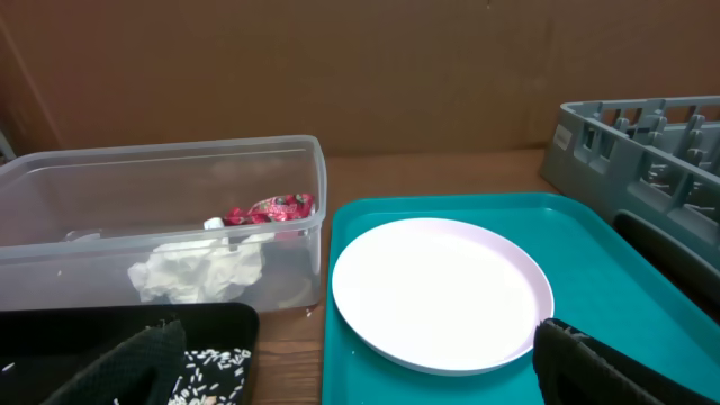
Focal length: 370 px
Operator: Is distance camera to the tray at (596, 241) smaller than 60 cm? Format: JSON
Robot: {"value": true}
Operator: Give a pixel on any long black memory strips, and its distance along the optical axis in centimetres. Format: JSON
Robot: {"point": null, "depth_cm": null}
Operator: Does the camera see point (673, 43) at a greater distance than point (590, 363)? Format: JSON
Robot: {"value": true}
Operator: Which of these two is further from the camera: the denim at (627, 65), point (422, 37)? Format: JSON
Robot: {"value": null}
